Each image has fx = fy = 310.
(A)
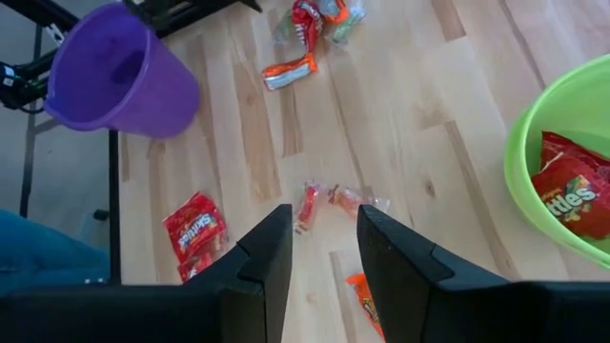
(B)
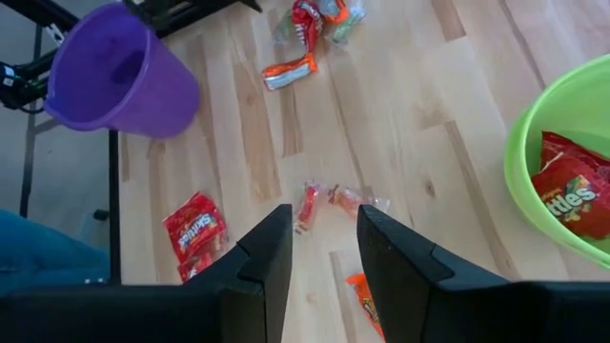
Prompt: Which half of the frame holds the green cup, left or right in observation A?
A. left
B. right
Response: B

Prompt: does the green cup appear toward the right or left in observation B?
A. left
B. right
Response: B

